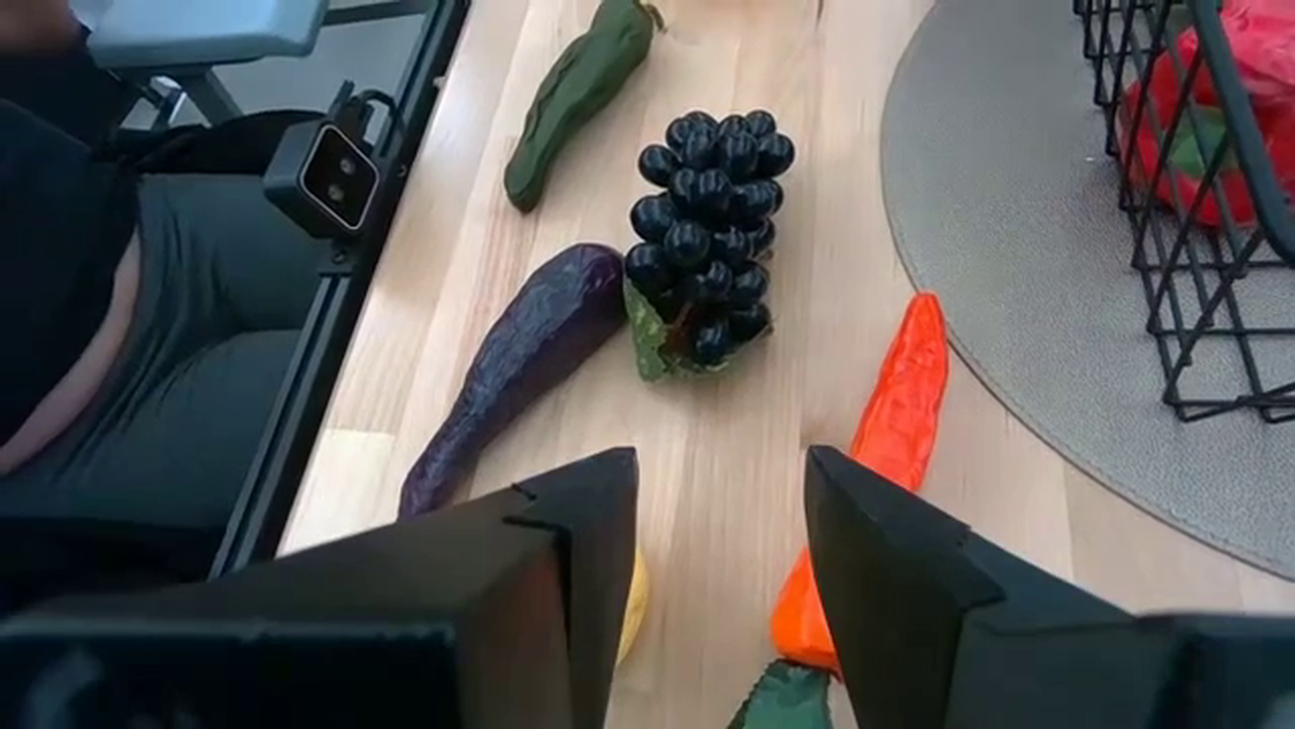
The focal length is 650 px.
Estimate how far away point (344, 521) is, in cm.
29.2
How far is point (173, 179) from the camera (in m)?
0.589
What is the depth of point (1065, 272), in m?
0.268
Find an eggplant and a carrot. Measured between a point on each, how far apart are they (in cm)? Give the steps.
Eggplant: pixel (563, 314), depth ≈ 27.5 cm
Carrot: pixel (893, 444), depth ≈ 23.2 cm
Offset in the image plane ≈ 13.3 cm
Depth offset = 27.5 - 23.2 = 4.3 cm
Straight-line distance = √(offset in the image plane² + depth offset²) = √(13.3² + 4.3²) = 14.0 cm
